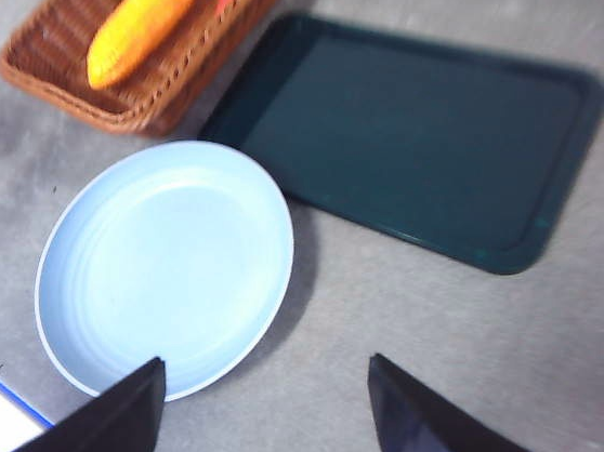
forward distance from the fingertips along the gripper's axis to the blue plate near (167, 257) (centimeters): 25.1
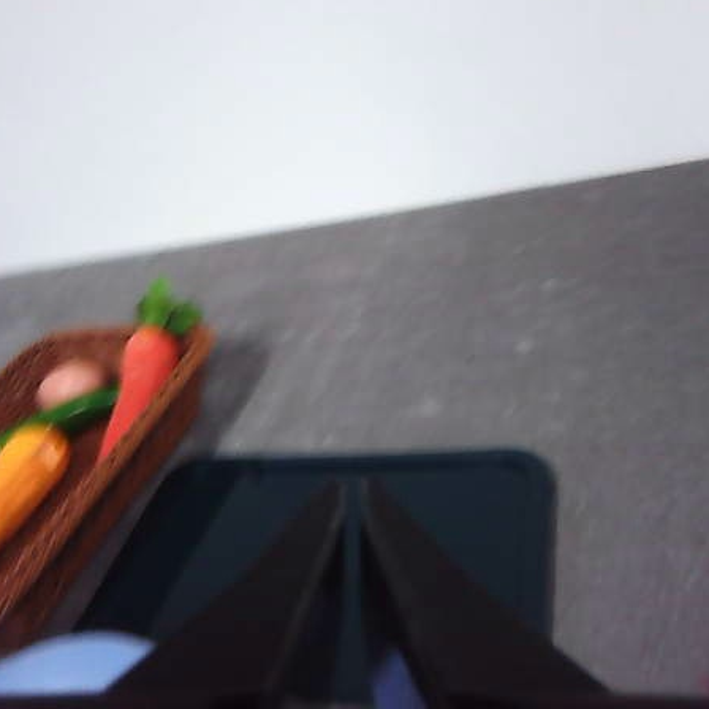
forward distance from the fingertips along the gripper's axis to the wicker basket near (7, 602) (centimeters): 20.8
